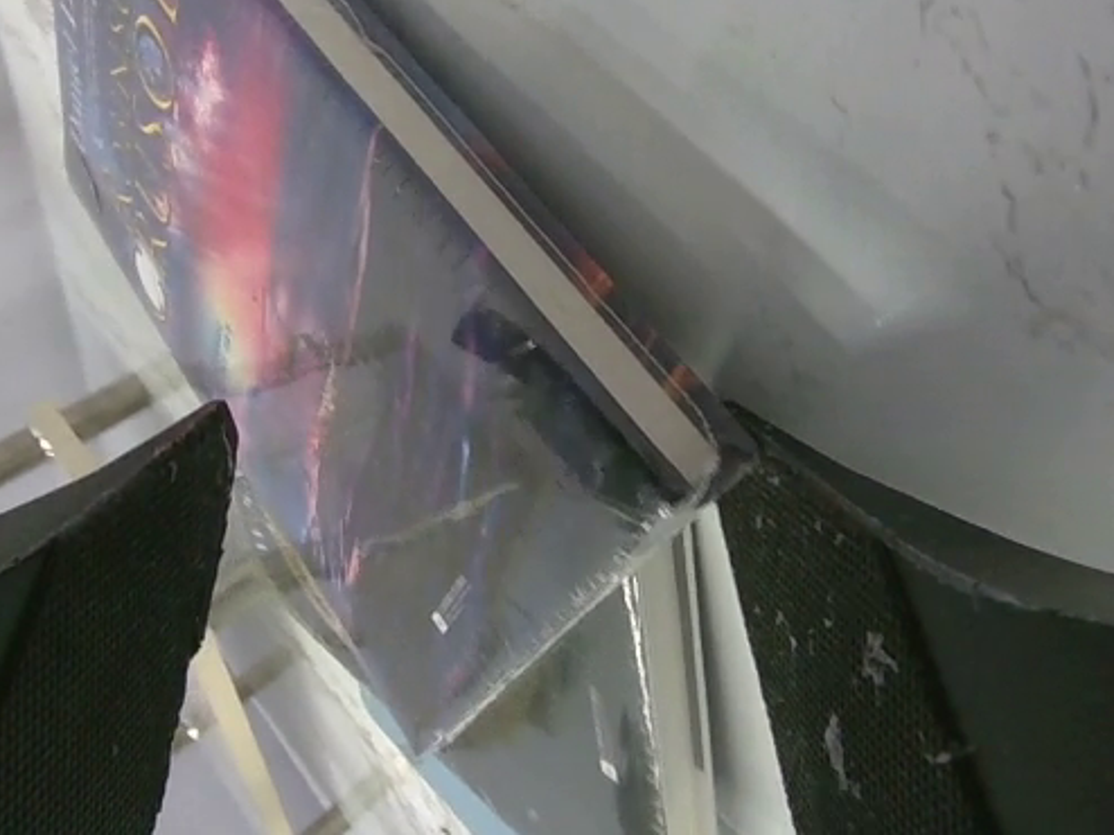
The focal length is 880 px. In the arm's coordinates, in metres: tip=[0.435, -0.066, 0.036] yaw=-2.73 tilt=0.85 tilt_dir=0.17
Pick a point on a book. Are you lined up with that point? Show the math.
Book: pixel (470, 434)
Where the gripper would land if lowered vertically: (471, 418)
Gap right in the picture ≈ 0.002 m
Gap up in the picture ≈ 0.000 m
Picture right, in the arm's axes = (cos(yaw), sin(yaw)) = (cos(-2.73), sin(-2.73)) = (-0.916, -0.400)
Picture up, in the arm's axes = (-sin(yaw), cos(yaw)) = (0.400, -0.916)
Move = gap right * picture right + gap up * picture up = 0.002 * (-0.916, -0.400) + 0.000 * (0.400, -0.916) = (-0.002, -0.001) m
Target = tip + move = (0.435, -0.066) + (-0.002, -0.001) = (0.433, -0.067) m
Distance to move = sqrt((-0.002)^2 + (-0.001)^2) = 0.002 m
Lined up (within 0.02 m)? 0.002 < 0.02, so yes
